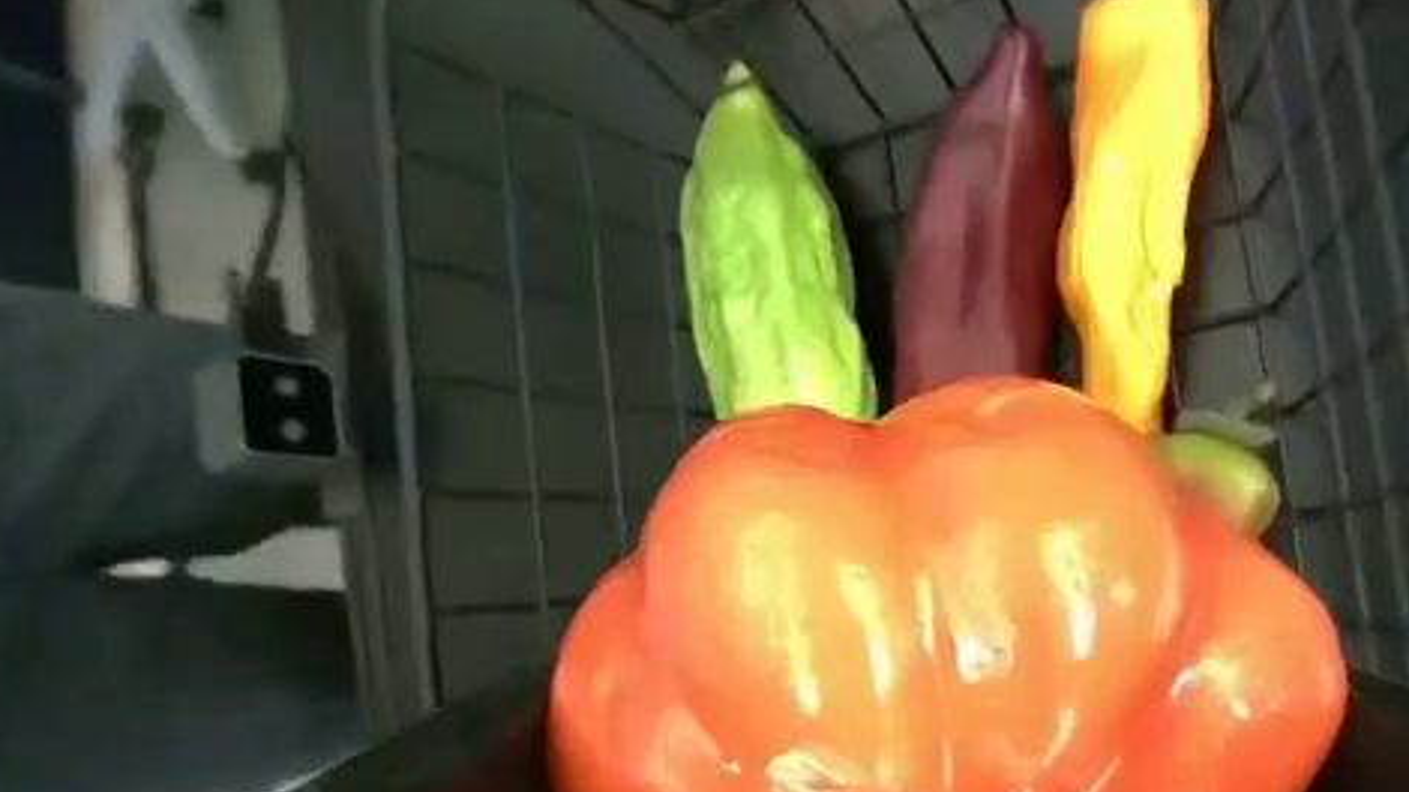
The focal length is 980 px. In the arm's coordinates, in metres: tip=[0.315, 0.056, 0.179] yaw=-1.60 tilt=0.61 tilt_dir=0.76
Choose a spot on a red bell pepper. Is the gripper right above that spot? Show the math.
Red bell pepper: at (945, 706)
Going straight down, the gripper lands at: (946, 696)
Gap right in the picture: about 0.011 m
Gap up in the picture: about 0.002 m
Picture right, in the arm's axes = (cos(yaw), sin(yaw)) = (cos(-1.60), sin(-1.60)) = (-0.029, -1.000)
Picture up, in the arm's axes = (-sin(yaw), cos(yaw)) = (1.000, -0.029)
Move = gap right * picture right + gap up * picture up = 0.011 * (-0.029, -1.000) + 0.002 * (1.000, -0.029) = (0.002, -0.011) m
New position = tip + move = (0.315, 0.056) + (0.002, -0.011) = (0.317, 0.045) m
Length of the move = sqrt(0.002^2 + (-0.011)^2) = 0.011 m
Lined up (within 0.02 m)? 0.011 < 0.02, so yes
